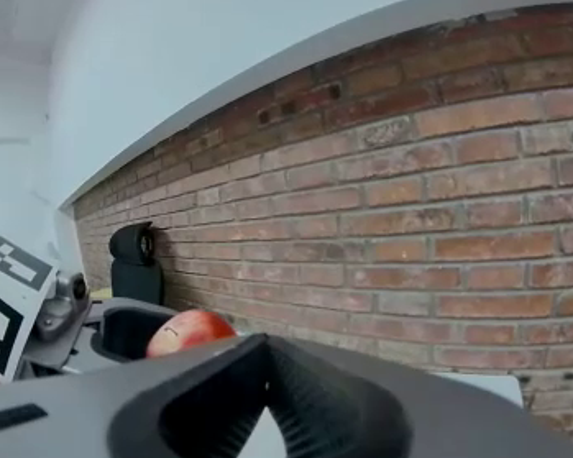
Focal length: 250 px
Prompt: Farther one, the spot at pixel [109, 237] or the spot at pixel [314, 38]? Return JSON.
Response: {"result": "spot at pixel [109, 237]"}

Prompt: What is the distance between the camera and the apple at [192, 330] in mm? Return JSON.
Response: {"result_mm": 181}

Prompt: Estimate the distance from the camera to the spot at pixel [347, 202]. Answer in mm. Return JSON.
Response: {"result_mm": 513}

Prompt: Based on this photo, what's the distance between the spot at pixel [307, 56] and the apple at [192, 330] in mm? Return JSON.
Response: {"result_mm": 480}

